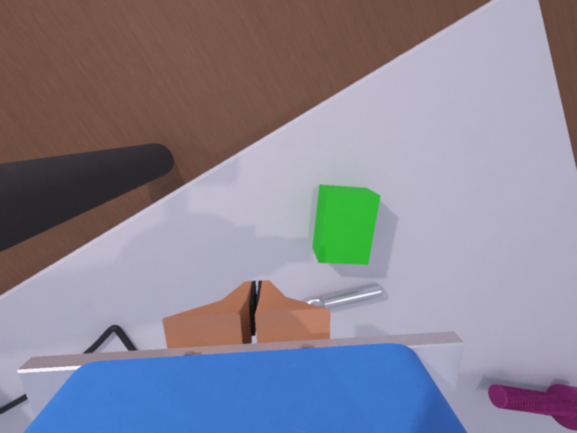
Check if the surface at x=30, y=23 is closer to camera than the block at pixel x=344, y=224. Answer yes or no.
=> No.
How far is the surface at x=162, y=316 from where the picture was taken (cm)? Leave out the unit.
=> 23.4
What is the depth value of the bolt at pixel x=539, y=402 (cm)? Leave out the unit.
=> 26.5
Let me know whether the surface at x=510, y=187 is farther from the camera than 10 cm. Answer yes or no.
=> Yes.
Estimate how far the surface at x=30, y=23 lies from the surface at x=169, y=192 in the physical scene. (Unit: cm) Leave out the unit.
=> 49.3
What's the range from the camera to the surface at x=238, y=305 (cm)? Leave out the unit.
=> 9.7
